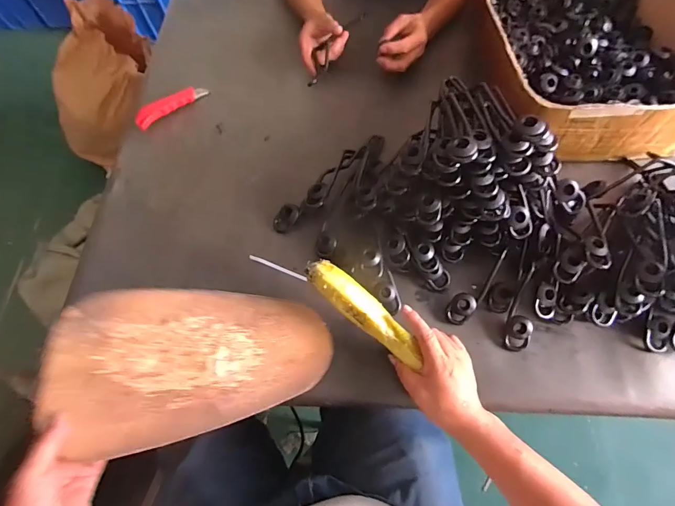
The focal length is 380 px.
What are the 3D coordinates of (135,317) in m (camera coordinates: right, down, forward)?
(-0.262, 0.084, 0.499)

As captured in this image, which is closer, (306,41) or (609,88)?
(609,88)

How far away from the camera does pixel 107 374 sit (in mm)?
461

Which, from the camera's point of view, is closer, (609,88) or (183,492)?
(183,492)

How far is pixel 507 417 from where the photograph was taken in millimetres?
1167

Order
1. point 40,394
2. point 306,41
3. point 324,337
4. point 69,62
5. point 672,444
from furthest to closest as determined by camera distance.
point 69,62
point 672,444
point 306,41
point 324,337
point 40,394

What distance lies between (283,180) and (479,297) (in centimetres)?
38.2

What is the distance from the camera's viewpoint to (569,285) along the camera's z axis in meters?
0.533

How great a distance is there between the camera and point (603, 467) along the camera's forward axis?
3.534ft

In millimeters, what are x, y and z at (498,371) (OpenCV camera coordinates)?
(227, 167, 527)

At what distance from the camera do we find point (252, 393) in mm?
481

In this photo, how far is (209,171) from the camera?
68.1cm

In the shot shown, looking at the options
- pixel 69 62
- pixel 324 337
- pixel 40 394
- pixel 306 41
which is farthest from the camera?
pixel 69 62

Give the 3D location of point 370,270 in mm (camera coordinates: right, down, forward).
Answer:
(49, 25, 554)

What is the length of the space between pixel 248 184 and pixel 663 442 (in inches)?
53.52

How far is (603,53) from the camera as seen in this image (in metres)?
0.658

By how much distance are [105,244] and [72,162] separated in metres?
1.169

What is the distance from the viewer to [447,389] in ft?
1.489

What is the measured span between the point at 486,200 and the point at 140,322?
1.572 feet

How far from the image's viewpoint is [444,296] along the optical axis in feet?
1.891

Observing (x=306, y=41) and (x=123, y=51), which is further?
(x=123, y=51)

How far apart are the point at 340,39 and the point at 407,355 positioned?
0.594m

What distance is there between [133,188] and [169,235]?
4.30 inches
